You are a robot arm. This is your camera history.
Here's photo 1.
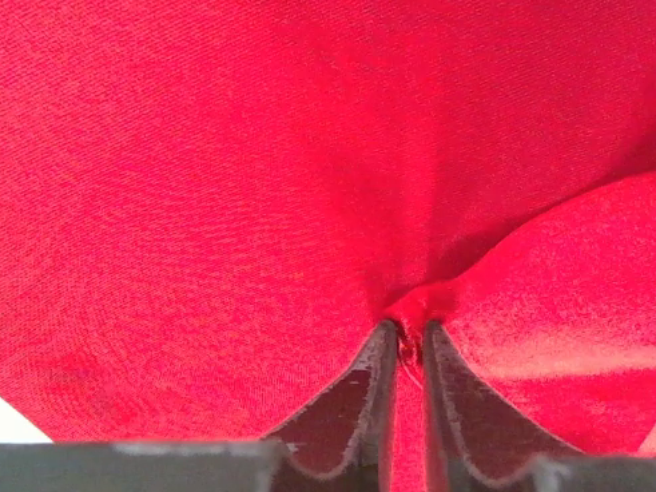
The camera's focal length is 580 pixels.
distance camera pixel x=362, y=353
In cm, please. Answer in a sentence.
Along the camera's viewing axis, pixel x=362, y=353 is 12.2 centimetres out.
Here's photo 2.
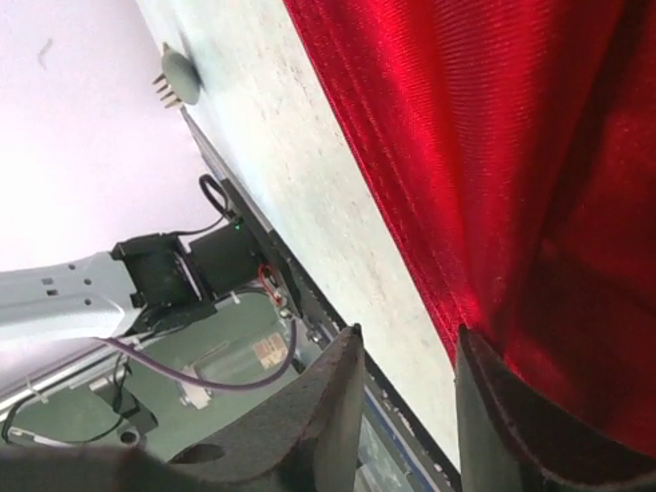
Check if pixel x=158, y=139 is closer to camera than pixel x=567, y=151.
No.
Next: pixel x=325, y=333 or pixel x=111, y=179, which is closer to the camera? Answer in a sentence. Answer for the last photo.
In the comparison between pixel x=325, y=333 and pixel x=111, y=179, the closer to the camera is pixel x=325, y=333.
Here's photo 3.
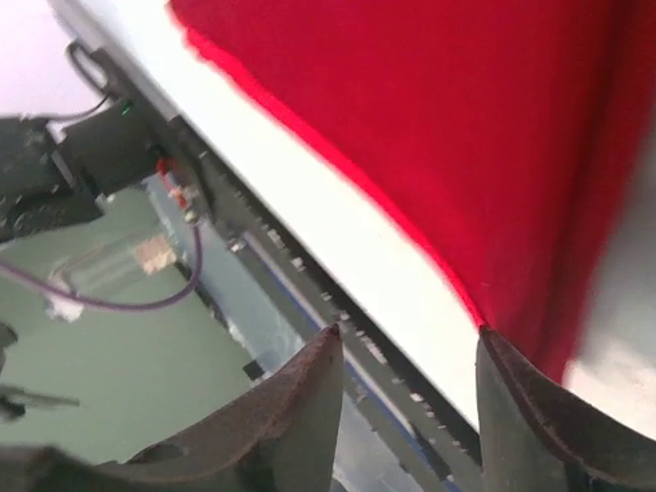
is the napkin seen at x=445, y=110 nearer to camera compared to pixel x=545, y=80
No.
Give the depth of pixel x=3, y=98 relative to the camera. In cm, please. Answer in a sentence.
Pixel x=3, y=98 appears at a camera distance of 75.5 centimetres.
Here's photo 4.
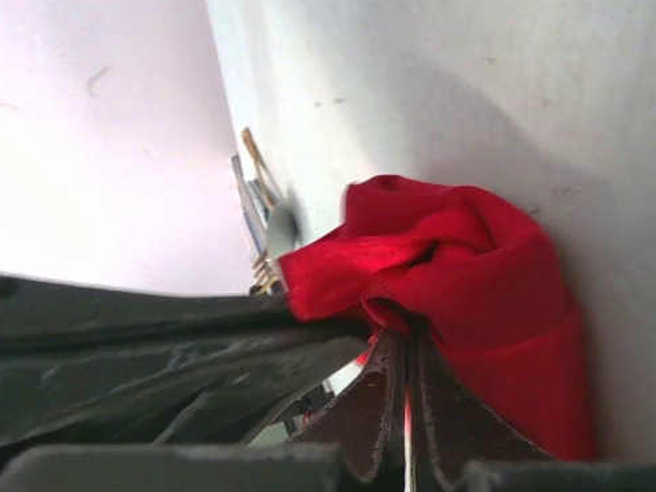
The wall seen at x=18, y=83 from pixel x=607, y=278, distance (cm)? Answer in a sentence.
The wall seen at x=18, y=83 and pixel x=607, y=278 sit about 64.6 centimetres from each other.
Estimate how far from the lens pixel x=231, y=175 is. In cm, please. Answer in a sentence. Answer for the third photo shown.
From the lens, pixel x=231, y=175 is about 39.5 centimetres away.
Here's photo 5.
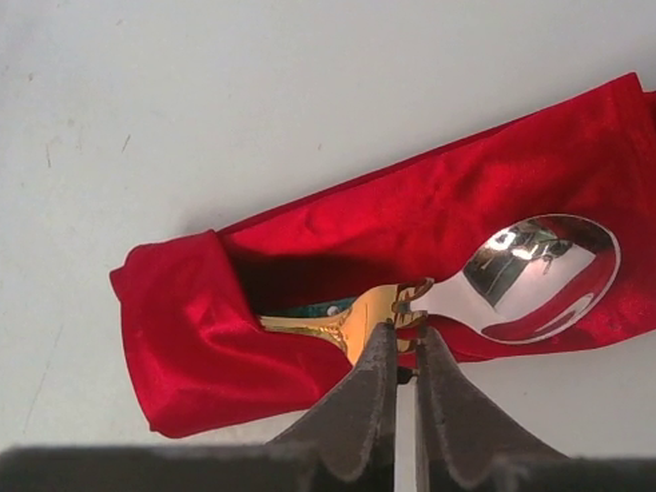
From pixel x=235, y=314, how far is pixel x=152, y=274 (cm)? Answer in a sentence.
distance from pixel x=235, y=314 to pixel x=152, y=274 is roughly 4.8 centimetres
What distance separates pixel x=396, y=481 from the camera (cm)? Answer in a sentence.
The depth of pixel x=396, y=481 is 7.4 centimetres.
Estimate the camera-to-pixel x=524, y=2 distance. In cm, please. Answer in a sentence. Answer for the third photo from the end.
Pixel x=524, y=2 has a depth from the camera of 9.8 centimetres.
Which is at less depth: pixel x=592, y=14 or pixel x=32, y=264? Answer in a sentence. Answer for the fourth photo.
The nearer to the camera, of pixel x=592, y=14 and pixel x=32, y=264, is pixel x=592, y=14.
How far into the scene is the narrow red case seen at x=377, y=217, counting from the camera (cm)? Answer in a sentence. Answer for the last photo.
The narrow red case seen at x=377, y=217 is at a depth of 21.4 centimetres.
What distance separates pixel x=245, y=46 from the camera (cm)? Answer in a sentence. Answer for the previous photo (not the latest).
From where the picture was taken, pixel x=245, y=46 is about 37.4 centimetres away.
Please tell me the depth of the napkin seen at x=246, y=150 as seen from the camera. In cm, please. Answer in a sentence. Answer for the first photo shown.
The distance from the camera to the napkin seen at x=246, y=150 is 12.6 centimetres.
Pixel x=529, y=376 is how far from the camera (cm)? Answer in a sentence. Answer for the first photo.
The camera is separated from pixel x=529, y=376 by 14.8 centimetres.
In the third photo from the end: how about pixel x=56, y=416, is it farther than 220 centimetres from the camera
No.
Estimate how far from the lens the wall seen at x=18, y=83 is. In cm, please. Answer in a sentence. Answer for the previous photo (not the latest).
The wall seen at x=18, y=83 sits 60.9 centimetres from the camera.
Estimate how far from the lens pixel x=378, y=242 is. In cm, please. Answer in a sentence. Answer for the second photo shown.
Pixel x=378, y=242 lies at roughly 21.3 centimetres from the camera.
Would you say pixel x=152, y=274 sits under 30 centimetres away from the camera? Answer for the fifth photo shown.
Yes.
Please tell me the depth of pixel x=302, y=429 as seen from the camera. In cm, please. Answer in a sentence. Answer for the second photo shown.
Pixel x=302, y=429 sits 8.2 centimetres from the camera.
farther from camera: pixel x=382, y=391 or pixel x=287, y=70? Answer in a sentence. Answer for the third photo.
Of pixel x=382, y=391 and pixel x=287, y=70, the one with the larger depth is pixel x=382, y=391.
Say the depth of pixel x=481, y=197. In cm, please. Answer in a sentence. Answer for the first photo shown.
Pixel x=481, y=197 lies at roughly 12.4 centimetres from the camera.
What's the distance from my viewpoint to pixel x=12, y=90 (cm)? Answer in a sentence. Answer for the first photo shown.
Seen from the camera, pixel x=12, y=90 lies at a depth of 12.4 centimetres.
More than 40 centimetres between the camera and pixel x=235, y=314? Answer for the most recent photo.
No.
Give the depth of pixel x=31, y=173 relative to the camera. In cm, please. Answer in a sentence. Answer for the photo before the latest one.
Pixel x=31, y=173 sits 66.7 centimetres from the camera.
